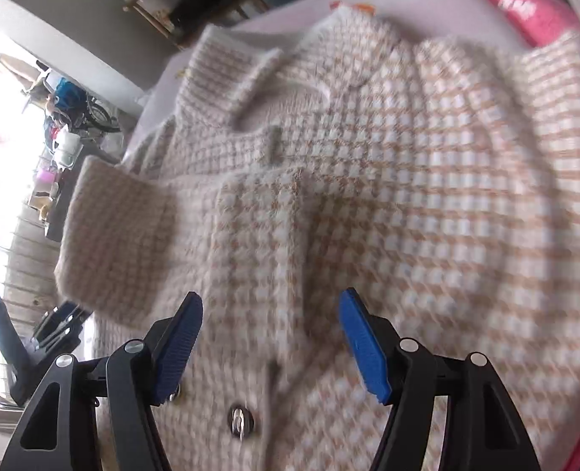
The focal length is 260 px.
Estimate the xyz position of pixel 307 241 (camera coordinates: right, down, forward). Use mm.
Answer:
(11, 4, 164)

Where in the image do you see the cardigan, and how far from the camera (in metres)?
(418, 204), 0.143 metres

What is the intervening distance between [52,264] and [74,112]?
137.2cm

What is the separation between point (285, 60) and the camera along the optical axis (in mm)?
231

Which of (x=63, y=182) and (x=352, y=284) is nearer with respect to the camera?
(x=352, y=284)

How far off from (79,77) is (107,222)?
1562mm

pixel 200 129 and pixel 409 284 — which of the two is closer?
pixel 409 284

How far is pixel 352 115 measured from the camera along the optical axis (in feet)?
0.617

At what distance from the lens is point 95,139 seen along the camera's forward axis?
1.454m

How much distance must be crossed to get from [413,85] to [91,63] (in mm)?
1607

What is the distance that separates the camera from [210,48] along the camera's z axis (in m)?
0.245

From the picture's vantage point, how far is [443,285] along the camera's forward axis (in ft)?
0.414

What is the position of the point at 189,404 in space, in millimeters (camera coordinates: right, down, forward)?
(-78, 138, 166)

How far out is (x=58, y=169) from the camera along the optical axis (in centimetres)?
95.8

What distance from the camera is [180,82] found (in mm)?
378

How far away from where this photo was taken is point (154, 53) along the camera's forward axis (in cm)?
113.7

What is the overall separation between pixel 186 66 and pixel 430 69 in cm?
43.8

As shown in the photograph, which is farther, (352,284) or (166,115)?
(166,115)
